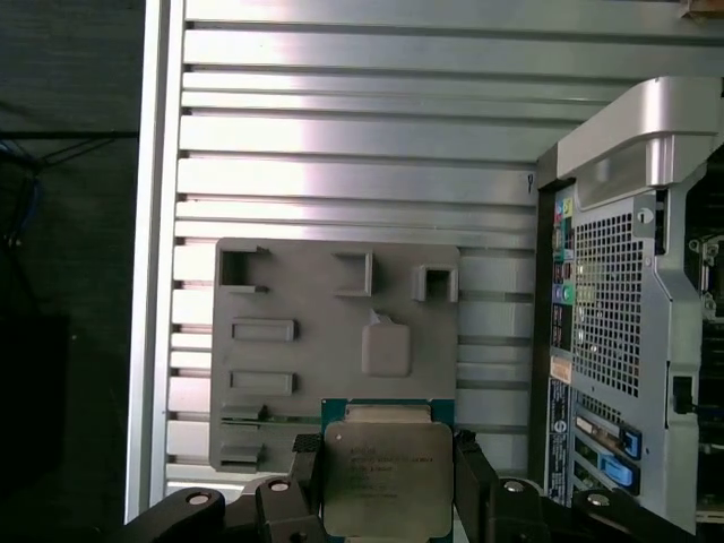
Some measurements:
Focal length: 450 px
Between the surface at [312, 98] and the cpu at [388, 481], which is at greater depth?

the surface at [312, 98]

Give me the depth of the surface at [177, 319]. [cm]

That's 40.8 centimetres.

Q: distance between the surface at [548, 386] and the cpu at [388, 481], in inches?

Around 11.2 inches, point to point.

